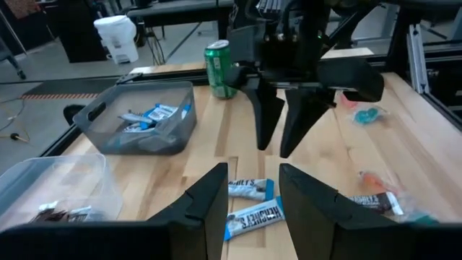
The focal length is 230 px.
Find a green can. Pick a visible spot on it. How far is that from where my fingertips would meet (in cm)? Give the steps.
Where the fingertips would meet: at (254, 173), depth ≈ 11.0 cm
Green can: at (217, 50), depth ≈ 48.8 cm
Ahead = object depth − fingertip depth = 48.8 − 11.0 = 37.8 cm
Right of the fingertips ≈ -4.2 cm
Down from the fingertips ≈ -19.0 cm
Total distance = √(ahead² + right² + down²) = √(37.8² + (-4.2)² + (-19.0)²) = 42.5 cm
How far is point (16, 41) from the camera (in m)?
4.05
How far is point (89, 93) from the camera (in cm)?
277.8
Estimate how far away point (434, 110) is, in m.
0.43
